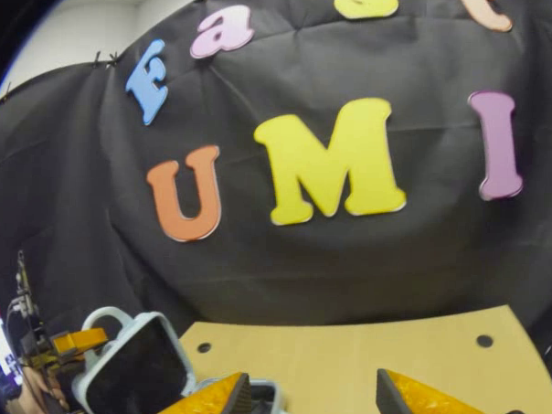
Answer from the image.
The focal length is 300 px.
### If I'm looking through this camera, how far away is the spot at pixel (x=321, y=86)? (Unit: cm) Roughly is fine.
72 cm

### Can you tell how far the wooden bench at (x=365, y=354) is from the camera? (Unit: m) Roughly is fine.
0.62 m

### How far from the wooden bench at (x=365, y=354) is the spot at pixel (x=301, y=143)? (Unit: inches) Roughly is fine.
26 in

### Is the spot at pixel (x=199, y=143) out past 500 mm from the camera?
yes

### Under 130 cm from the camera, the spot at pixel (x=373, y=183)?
yes

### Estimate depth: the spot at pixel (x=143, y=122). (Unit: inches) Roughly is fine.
40 in

